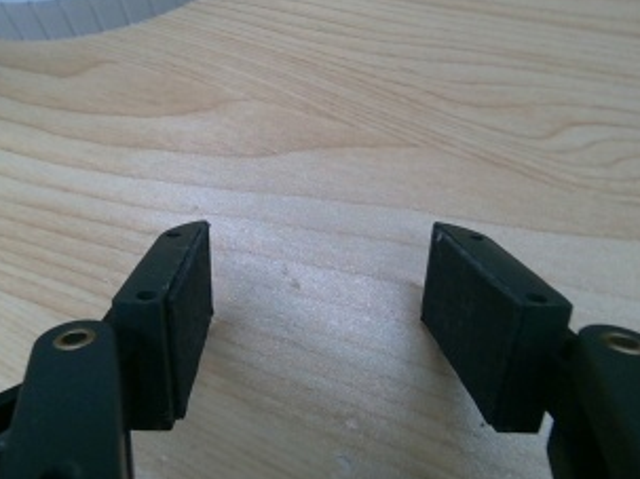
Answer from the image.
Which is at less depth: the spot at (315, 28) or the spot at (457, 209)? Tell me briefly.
the spot at (457, 209)
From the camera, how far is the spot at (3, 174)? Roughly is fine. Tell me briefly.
Depth: 131 mm.
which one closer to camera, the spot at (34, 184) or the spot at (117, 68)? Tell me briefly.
the spot at (34, 184)
